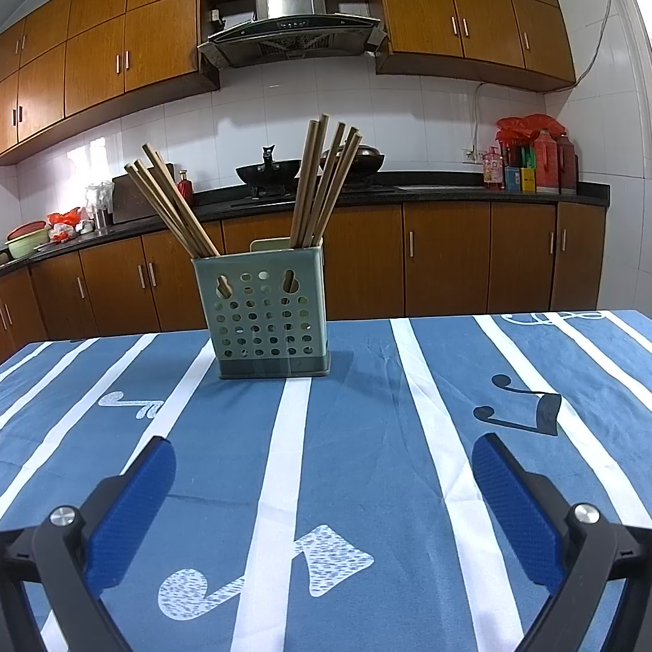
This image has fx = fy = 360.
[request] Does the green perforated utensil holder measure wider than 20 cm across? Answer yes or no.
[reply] no
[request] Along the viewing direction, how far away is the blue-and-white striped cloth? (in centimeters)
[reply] 18.7
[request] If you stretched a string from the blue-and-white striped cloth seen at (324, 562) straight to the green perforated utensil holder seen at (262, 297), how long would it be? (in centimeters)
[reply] 25.1
